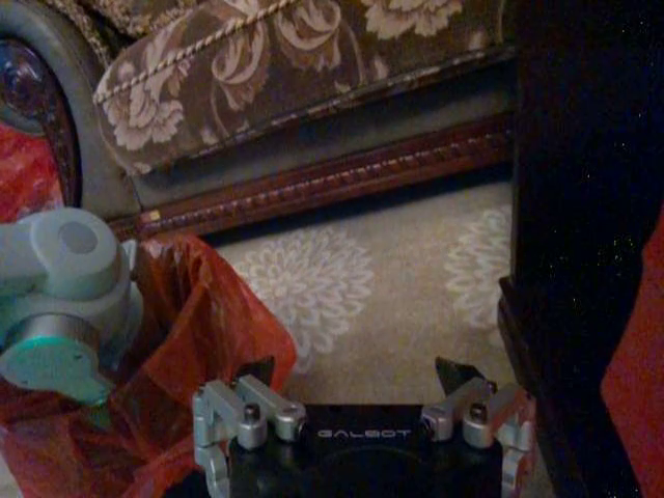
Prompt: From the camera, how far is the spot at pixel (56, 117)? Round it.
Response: 84 centimetres

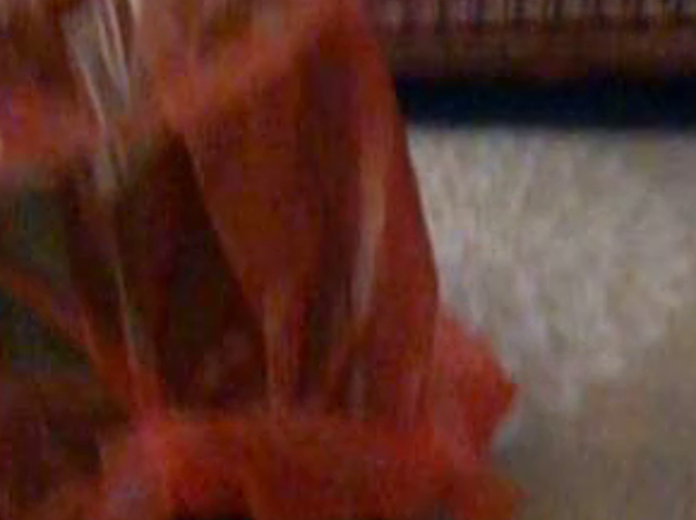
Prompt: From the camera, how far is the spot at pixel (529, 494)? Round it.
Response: 50 centimetres

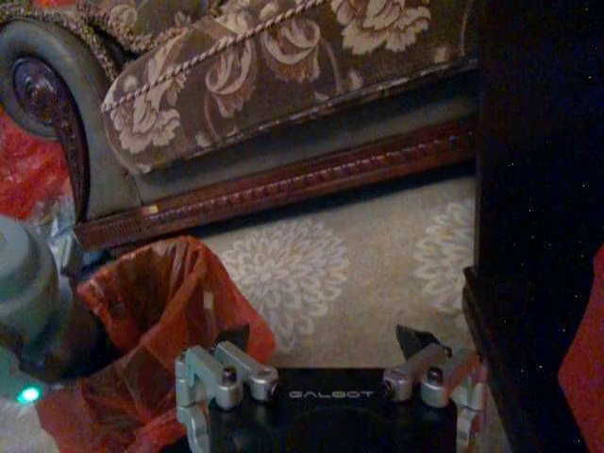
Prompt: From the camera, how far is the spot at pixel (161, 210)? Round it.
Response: 96 centimetres

